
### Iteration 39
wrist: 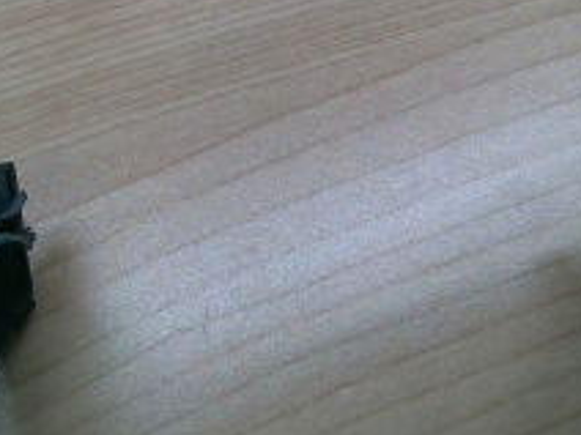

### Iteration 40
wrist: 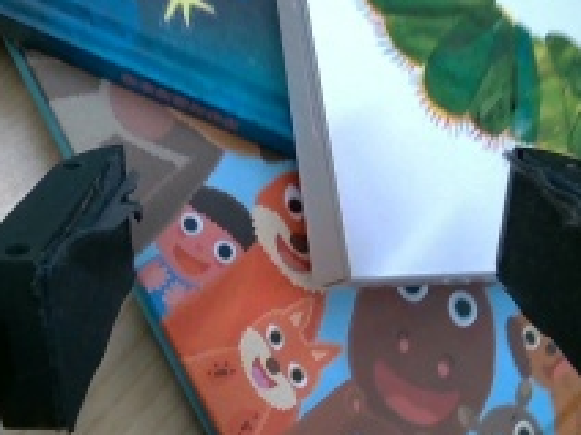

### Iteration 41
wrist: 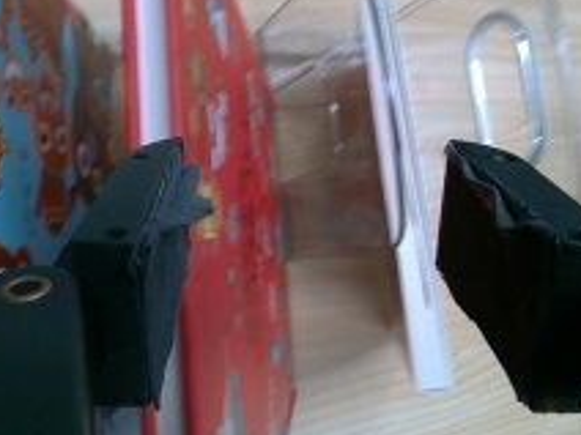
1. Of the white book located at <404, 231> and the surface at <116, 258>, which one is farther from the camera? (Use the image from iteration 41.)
the white book located at <404, 231>
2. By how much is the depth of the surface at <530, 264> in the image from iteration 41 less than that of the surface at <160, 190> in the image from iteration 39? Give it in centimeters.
2.0 cm
